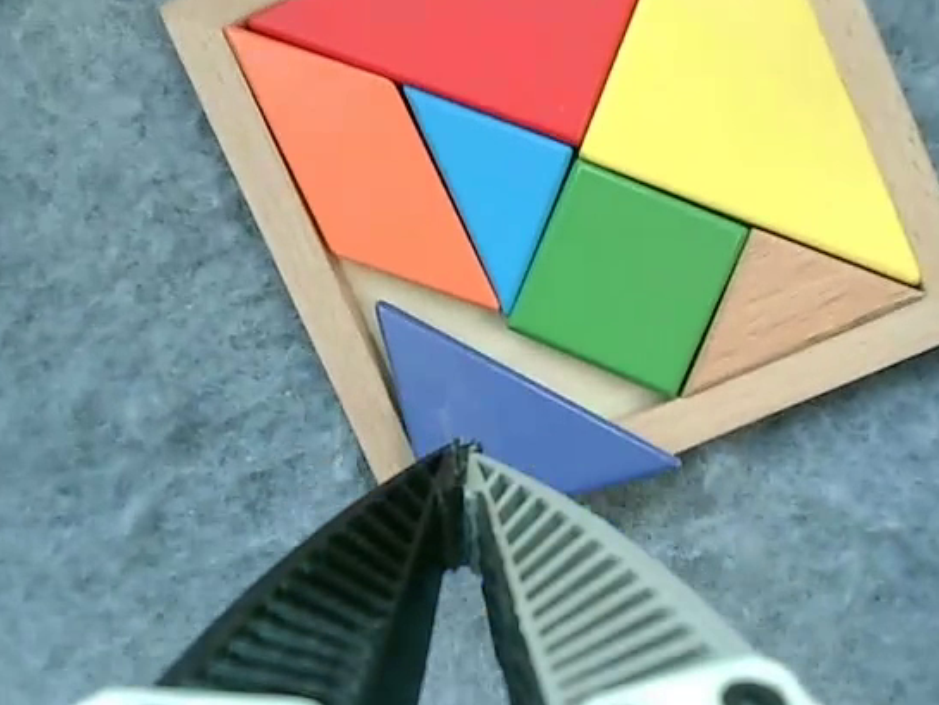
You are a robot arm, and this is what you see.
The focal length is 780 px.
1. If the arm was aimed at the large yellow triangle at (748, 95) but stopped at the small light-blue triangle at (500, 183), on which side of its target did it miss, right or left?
left
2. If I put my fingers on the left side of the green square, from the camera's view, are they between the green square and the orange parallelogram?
yes
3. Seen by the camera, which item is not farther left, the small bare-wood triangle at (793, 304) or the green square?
the small bare-wood triangle
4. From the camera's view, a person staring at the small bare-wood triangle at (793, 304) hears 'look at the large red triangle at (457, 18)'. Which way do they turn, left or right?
left
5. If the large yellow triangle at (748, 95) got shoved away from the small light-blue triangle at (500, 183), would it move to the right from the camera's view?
yes
